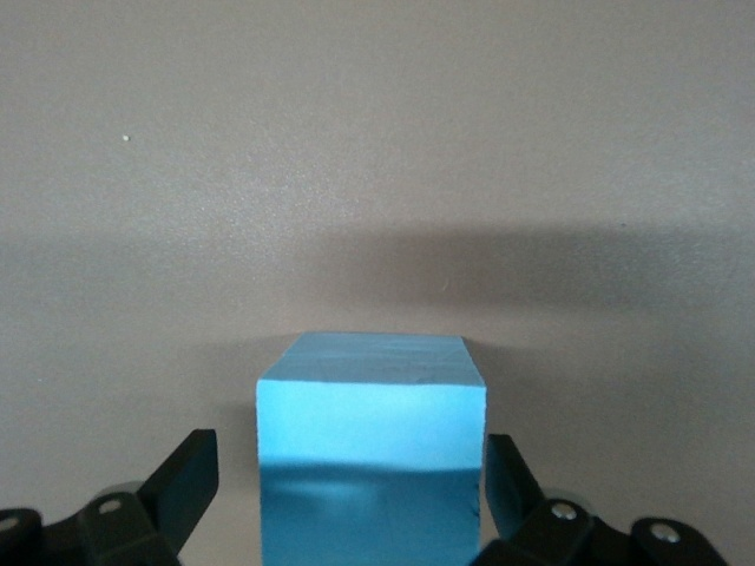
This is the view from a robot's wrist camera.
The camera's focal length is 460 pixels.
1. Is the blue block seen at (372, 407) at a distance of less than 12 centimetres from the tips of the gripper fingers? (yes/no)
yes
